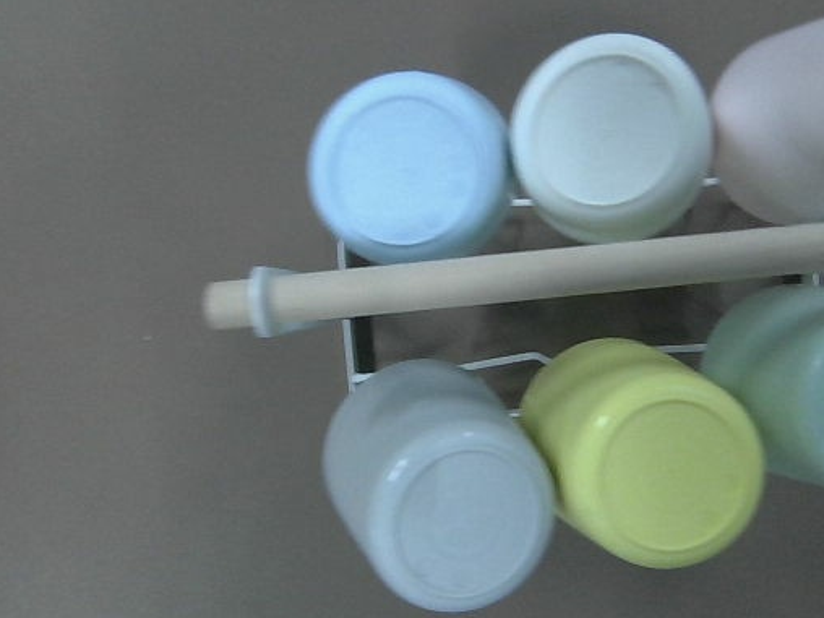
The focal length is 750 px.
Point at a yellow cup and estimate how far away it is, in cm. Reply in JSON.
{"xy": [628, 427], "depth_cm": 20.5}
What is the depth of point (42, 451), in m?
0.370
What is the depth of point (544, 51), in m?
0.369
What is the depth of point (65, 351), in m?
0.369
